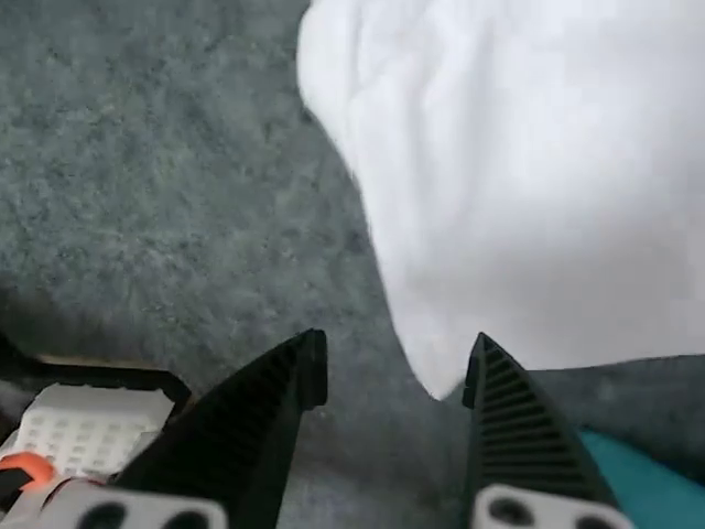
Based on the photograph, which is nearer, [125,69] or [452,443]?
[125,69]

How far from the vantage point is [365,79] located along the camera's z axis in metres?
0.14

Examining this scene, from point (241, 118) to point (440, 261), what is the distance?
0.260 ft

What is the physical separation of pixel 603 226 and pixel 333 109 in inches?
3.66

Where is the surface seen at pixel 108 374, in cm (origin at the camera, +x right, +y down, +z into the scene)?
(-10.6, 4.6, 20.8)

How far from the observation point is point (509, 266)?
0.555 ft

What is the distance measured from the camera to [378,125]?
0.15 metres

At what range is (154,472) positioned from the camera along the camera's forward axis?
0.08 meters

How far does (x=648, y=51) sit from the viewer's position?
13.4 cm

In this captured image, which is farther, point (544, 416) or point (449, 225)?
point (449, 225)

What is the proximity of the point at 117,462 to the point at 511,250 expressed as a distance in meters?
0.18

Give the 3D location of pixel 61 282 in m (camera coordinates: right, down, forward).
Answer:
(-0.114, 0.007, 0.188)

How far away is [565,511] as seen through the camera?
2.83 inches

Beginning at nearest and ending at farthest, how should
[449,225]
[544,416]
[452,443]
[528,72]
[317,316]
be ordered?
[544,416] → [528,72] → [449,225] → [317,316] → [452,443]

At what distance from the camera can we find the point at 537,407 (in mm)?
98

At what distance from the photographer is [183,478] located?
8.0cm

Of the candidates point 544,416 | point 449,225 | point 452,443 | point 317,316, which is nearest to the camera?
point 544,416

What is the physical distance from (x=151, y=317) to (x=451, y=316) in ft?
0.38

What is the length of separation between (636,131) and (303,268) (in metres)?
0.11

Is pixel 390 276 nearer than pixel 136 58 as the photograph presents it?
No

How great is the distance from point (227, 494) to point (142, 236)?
12.1 centimetres

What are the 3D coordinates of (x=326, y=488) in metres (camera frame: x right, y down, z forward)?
(-0.017, 0.106, 0.237)

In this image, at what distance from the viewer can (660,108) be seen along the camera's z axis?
0.462 ft
